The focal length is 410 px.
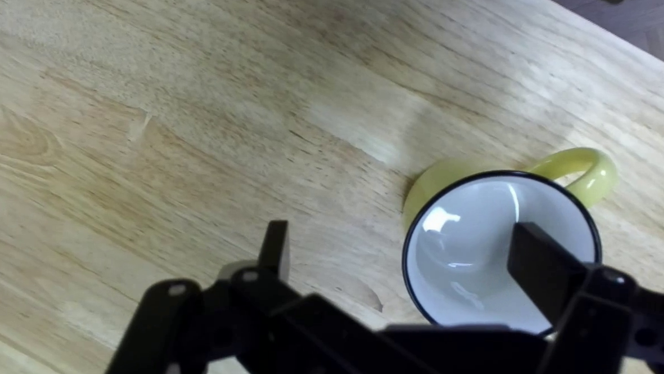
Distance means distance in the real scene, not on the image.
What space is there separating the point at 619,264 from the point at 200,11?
33.8cm

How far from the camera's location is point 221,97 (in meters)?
0.293

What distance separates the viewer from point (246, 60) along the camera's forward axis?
0.285 metres

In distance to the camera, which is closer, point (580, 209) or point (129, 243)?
point (580, 209)

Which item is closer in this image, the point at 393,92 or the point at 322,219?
the point at 393,92

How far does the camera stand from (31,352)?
1.195ft

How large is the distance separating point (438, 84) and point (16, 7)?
305mm

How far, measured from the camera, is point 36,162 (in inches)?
12.57

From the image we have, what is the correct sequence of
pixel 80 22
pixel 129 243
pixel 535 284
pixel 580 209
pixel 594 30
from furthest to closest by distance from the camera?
pixel 129 243
pixel 80 22
pixel 594 30
pixel 580 209
pixel 535 284

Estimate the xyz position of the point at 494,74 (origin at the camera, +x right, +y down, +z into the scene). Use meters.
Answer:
(0.106, -0.073, 0.272)

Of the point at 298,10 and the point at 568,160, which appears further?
the point at 298,10

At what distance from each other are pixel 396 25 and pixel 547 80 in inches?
4.09

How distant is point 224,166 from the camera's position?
304 mm

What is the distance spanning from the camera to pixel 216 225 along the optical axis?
31.6 cm

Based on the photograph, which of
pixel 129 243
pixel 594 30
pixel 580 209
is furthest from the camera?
pixel 129 243

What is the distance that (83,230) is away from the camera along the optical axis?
32.9 centimetres

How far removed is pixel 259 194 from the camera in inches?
12.07

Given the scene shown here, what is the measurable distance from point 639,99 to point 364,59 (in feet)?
0.579

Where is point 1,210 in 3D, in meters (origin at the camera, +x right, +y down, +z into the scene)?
(-0.269, 0.019, 0.332)

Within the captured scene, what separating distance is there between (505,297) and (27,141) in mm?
361

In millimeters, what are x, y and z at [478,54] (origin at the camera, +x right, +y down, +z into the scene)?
(95, -86, 270)

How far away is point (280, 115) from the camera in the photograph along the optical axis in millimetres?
292

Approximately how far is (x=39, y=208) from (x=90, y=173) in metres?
0.057
